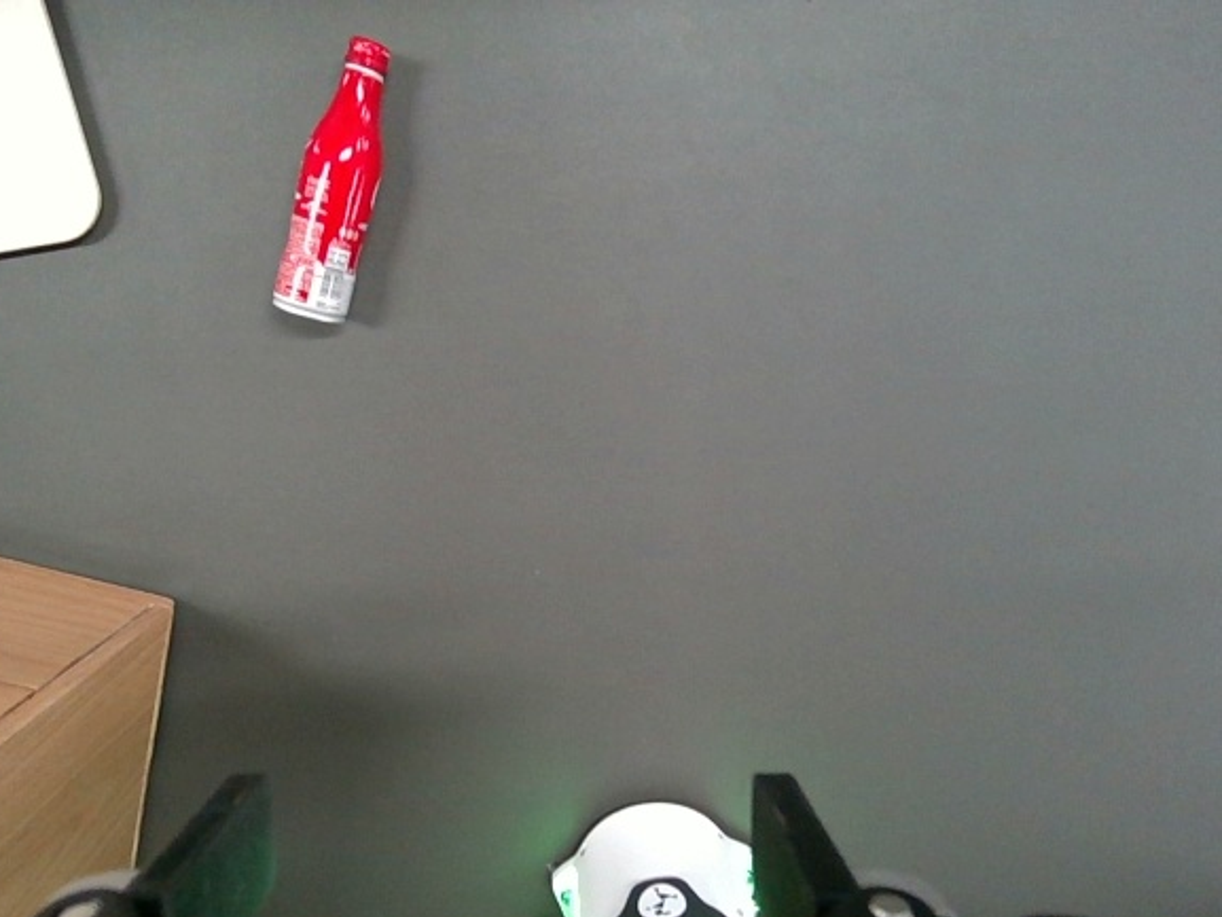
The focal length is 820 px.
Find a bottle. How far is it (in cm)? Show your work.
Position in the image: (344, 157)
Edge pixels: (301, 168), (377, 187)
Span in pixels = √((377 - 301)² + (187 - 168)²) = 78 px
Physical span ≈ 5.1 cm
Distance from the camera = focal length · physical span / span in pixels = 820 · 5.1 / 78 = 53.6 cm
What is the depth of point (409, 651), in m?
0.685
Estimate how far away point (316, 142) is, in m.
0.546
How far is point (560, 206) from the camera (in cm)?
59.8
